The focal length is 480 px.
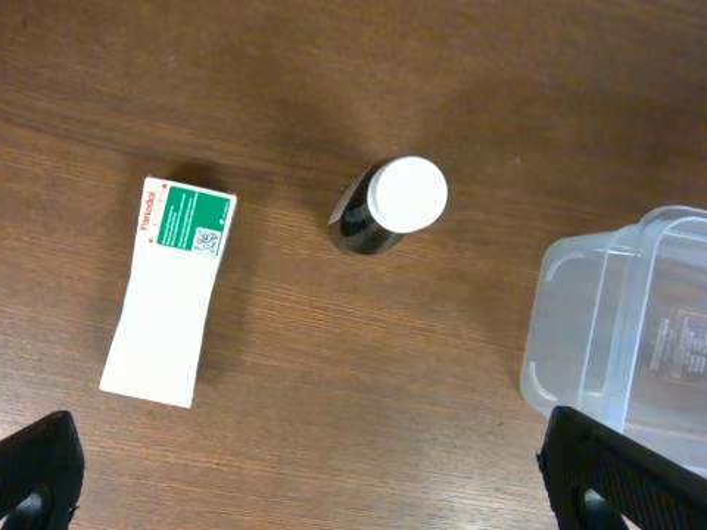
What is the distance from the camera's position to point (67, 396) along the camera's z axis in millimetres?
274

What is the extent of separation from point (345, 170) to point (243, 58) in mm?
94

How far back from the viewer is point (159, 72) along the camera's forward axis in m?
0.283

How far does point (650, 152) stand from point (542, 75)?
3.62 inches

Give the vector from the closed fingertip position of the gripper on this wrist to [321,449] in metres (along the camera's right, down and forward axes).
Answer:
(-0.012, 0.083, 0.206)

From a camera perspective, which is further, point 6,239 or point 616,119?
point 616,119

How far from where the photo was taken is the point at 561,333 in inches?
12.94

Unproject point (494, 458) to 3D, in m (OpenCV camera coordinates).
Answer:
(0.092, 0.128, 0.321)

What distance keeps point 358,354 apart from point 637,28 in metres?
0.290

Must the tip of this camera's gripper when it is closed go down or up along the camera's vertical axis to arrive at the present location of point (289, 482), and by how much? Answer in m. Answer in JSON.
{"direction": "down", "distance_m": 0.103}

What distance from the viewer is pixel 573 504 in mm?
88

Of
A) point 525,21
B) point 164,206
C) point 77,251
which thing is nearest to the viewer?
point 164,206

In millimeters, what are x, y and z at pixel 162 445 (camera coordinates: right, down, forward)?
(-117, 111, 284)

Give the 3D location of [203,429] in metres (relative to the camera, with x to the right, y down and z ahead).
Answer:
(-0.093, 0.101, 0.288)

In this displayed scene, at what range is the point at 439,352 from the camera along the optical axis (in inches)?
12.37

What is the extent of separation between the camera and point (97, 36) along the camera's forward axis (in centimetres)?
27.7

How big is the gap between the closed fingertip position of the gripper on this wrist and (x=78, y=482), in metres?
0.048

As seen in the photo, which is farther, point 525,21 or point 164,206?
point 525,21

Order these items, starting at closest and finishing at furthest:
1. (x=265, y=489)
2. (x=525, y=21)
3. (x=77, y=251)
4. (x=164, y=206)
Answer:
(x=164, y=206), (x=77, y=251), (x=265, y=489), (x=525, y=21)

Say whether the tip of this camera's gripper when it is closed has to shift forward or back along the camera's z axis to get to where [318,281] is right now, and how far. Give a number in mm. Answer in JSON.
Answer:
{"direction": "forward", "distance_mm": 205}

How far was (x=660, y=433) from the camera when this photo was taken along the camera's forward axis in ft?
1.120

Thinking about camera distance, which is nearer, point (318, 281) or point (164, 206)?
point (164, 206)

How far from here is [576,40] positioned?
33.0 centimetres

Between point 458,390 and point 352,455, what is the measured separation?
80 mm

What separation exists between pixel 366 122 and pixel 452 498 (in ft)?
0.820

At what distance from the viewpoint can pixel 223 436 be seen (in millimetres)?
290

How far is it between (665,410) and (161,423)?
33.6cm
